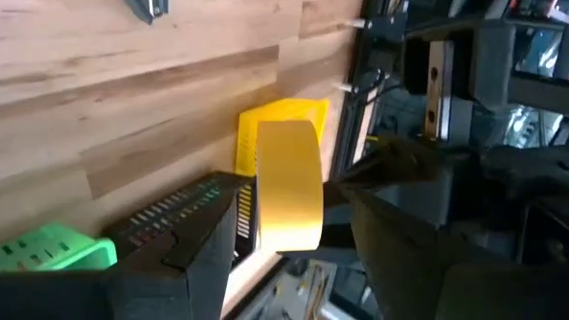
Right now, the yellow tape roll near (288, 166) is 18 mm from the gripper tips.
Measured against the claw, the green basket near (50, 248) lies left.
Judging by eye, the green basket near (50, 248) is 187 mm from the camera.
In my own camera frame, to point at the green basket near (50, 248) I have to go down.
